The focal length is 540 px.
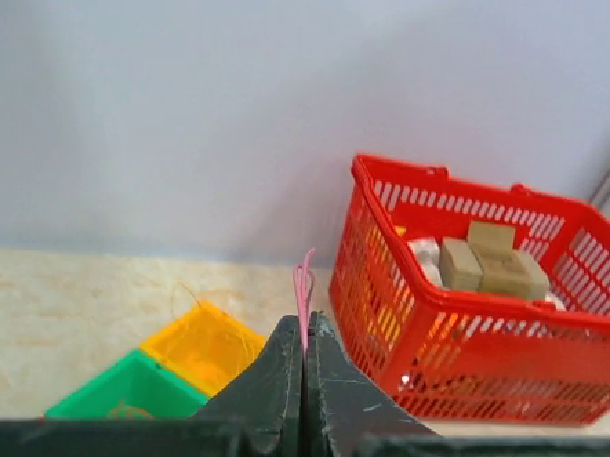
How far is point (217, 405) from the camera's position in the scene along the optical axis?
3.27 inches

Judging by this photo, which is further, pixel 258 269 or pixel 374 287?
pixel 258 269

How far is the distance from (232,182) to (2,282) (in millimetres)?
346

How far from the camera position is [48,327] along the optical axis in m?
0.664

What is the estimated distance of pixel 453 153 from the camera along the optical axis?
917mm

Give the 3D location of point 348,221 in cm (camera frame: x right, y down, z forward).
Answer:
(6.4, -1.0, 80.5)

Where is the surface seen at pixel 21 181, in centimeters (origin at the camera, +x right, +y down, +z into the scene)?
(-38.6, -6.3, 73.2)

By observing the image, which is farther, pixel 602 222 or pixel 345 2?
pixel 602 222

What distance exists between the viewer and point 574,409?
0.752 m

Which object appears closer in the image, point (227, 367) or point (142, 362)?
point (142, 362)

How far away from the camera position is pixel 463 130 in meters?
0.897

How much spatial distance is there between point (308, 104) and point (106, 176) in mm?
305

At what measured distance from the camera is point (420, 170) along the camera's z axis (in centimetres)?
81.3

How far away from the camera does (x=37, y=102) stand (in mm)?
686

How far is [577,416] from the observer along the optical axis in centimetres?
76.6

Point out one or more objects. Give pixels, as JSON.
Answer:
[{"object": "thin reddish strand", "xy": [302, 290]}]

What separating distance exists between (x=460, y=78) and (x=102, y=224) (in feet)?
1.919
